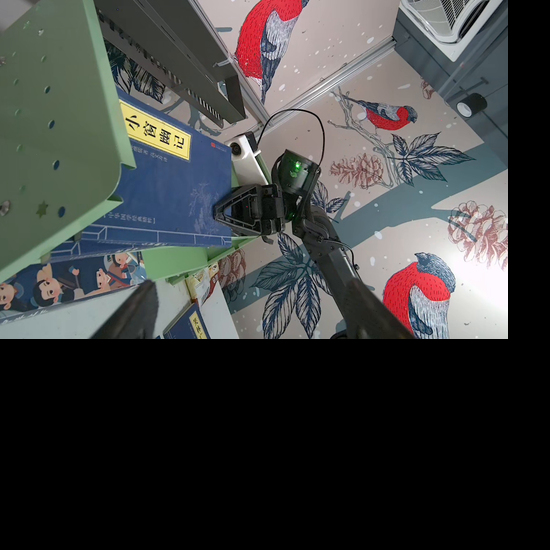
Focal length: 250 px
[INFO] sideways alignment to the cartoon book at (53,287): Left: 21 centimeters
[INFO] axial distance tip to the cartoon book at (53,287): 11 centimeters
